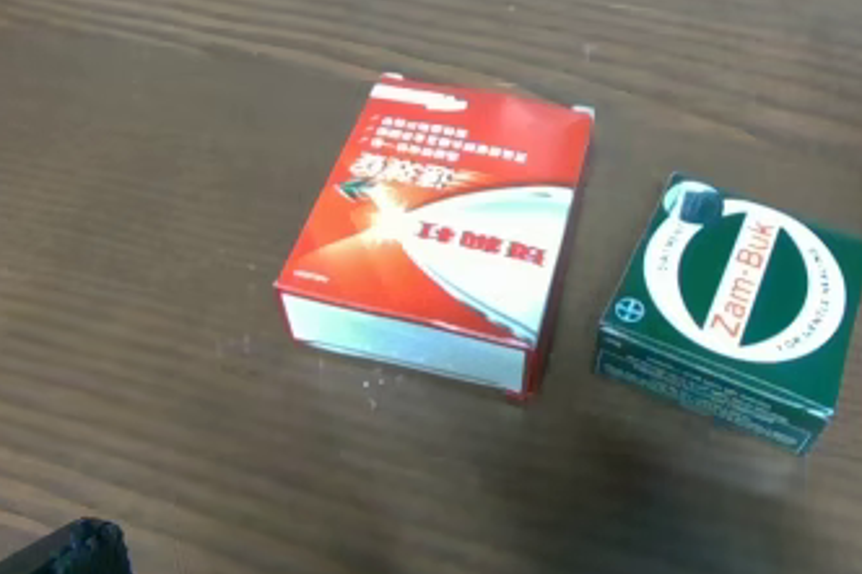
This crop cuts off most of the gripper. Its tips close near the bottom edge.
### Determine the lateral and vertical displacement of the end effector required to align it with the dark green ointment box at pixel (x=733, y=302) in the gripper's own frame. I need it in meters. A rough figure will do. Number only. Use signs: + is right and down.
(0.06, 0.04)

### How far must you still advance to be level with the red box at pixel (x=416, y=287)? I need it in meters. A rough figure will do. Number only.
0.13

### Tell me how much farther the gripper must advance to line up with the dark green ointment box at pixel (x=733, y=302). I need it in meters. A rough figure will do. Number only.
0.13

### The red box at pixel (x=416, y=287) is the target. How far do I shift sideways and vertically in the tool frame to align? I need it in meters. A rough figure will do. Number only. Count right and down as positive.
(-0.02, 0.03)

